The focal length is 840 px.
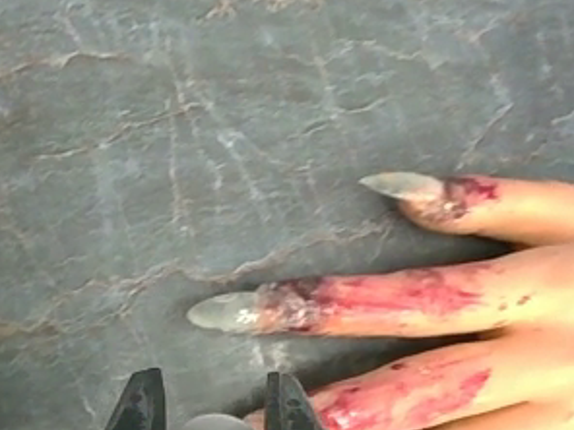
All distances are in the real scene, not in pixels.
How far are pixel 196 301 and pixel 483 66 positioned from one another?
0.129 m

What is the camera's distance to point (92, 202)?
0.182m

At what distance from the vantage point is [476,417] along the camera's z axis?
209mm

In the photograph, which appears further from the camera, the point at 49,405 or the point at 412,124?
the point at 412,124

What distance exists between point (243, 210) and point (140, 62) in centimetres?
4.2

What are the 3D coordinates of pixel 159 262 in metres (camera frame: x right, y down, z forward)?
(-0.029, 0.011, 0.190)

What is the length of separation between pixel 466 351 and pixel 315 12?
0.098m

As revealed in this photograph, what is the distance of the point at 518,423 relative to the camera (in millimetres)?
213

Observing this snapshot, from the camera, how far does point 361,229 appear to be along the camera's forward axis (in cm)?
22.8

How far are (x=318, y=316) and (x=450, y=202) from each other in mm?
52

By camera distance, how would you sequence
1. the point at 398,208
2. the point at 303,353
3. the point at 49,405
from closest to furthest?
the point at 49,405 → the point at 303,353 → the point at 398,208

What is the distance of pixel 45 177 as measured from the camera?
177 millimetres

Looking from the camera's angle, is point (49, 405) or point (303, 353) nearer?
point (49, 405)

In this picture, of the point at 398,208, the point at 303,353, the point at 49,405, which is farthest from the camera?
the point at 398,208

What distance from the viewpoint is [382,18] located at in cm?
24.6

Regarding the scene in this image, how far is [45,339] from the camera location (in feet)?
0.560

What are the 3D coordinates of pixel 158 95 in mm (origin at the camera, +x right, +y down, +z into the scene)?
(-30, -27, 197)

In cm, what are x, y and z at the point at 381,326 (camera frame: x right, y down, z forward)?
(2.2, 2.7, 20.1)

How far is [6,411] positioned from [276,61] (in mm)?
111

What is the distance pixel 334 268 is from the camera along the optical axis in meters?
0.220

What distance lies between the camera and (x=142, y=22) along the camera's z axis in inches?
7.81

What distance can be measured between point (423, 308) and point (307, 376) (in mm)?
34
